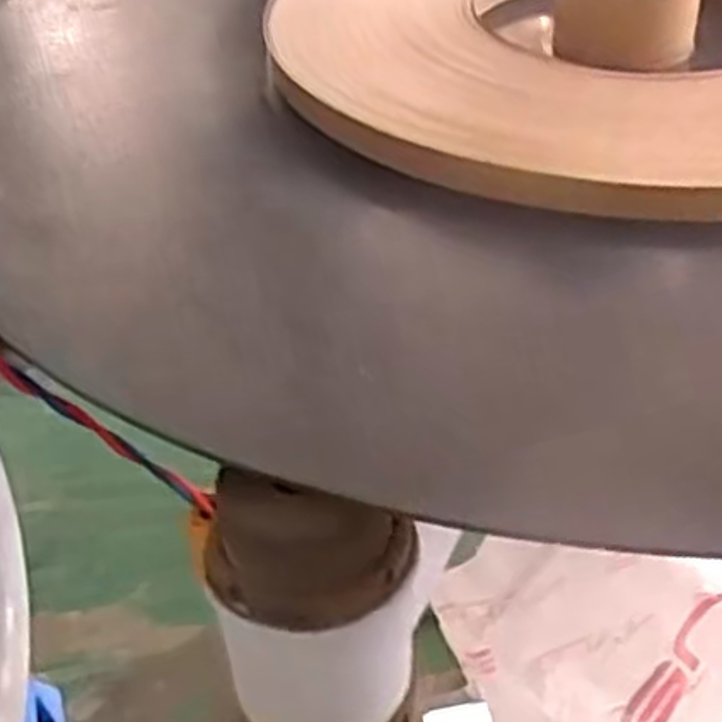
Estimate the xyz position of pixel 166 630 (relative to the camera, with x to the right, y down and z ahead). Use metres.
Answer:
(-0.238, 0.331, 1.349)

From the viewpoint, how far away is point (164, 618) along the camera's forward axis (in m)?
1.388

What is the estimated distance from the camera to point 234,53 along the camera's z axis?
742 mm

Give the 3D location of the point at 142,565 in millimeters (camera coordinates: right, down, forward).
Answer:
(-278, 261, 1401)

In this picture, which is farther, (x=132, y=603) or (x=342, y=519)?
(x=132, y=603)

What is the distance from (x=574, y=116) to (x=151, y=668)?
0.995 m

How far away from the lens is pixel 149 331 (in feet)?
1.393

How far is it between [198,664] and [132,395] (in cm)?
99.9

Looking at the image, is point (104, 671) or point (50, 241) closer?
point (50, 241)

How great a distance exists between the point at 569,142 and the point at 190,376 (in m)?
0.214

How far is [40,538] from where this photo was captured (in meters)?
1.499

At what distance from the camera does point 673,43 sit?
59.2 centimetres

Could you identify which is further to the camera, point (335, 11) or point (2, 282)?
point (335, 11)

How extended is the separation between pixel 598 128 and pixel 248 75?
0.329 metres

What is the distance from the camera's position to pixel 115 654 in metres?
1.318

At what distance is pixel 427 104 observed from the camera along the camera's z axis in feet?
1.719

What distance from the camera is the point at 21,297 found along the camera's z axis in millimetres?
431

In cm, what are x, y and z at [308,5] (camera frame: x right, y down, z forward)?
(-3.1, -20.9, 62.5)

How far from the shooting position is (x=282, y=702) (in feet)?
1.337

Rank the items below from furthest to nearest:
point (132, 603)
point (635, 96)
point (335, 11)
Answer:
point (132, 603) > point (335, 11) > point (635, 96)

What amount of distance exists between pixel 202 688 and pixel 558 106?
38.40 inches

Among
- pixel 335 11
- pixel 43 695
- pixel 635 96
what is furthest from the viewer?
pixel 43 695

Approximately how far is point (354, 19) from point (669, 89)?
19.0cm
